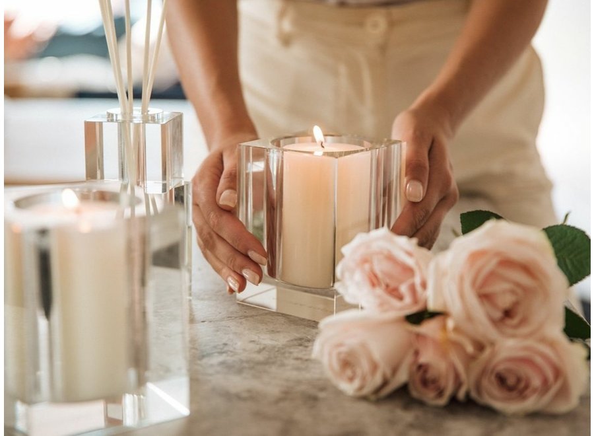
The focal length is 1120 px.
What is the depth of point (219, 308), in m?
0.791
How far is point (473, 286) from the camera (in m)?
0.598
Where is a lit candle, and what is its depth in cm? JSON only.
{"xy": [75, 298], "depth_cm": 59.3}
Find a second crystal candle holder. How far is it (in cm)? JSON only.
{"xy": [313, 213], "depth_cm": 74.5}
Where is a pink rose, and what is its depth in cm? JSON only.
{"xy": [499, 283], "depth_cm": 60.0}
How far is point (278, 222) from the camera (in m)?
0.759
